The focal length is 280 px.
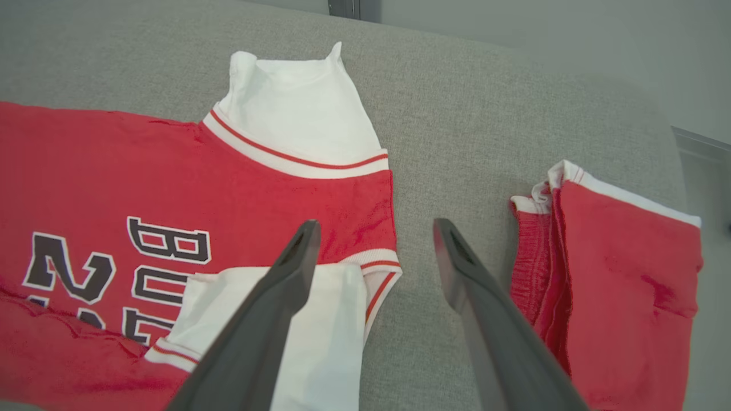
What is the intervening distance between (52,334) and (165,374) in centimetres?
9.7

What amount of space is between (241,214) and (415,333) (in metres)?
0.160

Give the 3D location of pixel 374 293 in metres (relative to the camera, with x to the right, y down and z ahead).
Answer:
(0.008, 0.065, 0.208)

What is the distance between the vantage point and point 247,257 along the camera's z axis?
21.2 centimetres

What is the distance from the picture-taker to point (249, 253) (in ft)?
0.698

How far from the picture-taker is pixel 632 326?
7.17 inches

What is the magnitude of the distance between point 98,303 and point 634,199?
0.399 metres

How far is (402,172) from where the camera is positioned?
23.9cm

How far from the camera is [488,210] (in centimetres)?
23.3

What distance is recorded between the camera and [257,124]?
24.2 centimetres

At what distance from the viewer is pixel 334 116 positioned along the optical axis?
0.814ft

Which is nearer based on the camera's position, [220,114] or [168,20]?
[220,114]

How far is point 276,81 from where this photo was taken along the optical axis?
0.844 feet

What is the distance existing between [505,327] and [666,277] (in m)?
0.221

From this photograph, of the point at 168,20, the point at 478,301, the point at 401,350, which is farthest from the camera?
the point at 168,20

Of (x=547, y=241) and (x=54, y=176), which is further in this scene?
(x=54, y=176)

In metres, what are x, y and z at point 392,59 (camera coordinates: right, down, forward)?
(0.029, -0.145, 0.280)

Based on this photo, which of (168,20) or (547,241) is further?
(168,20)

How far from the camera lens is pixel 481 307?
71 millimetres

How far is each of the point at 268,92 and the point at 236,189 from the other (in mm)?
95

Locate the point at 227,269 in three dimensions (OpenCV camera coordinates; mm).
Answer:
(-98, 47, 203)

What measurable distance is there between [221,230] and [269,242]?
0.129 feet

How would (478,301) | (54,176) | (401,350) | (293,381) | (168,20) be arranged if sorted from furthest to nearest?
(168,20) → (54,176) → (401,350) → (293,381) → (478,301)
